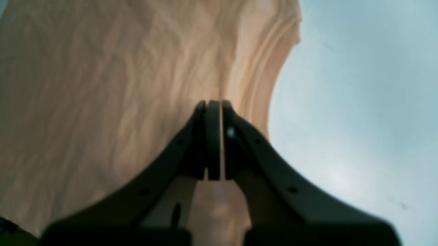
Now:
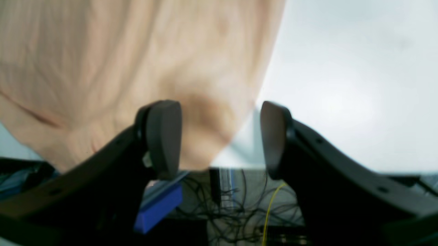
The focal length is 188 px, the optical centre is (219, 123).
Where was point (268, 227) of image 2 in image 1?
out of view
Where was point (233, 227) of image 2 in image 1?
out of view
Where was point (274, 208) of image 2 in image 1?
out of view
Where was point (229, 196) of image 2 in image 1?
out of view
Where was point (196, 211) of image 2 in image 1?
out of view
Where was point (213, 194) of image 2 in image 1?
out of view
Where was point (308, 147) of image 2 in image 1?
on the gripper
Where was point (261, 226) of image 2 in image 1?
out of view
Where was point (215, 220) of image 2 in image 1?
out of view
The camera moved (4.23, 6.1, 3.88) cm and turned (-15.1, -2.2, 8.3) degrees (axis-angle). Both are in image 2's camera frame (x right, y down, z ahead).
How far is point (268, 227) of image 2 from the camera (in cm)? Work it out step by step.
In image 1: out of view, so can't triangulate
Estimated depth ≈ 90.7 cm
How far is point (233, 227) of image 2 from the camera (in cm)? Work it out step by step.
In image 1: out of view, so can't triangulate
Estimated depth ≈ 96.8 cm
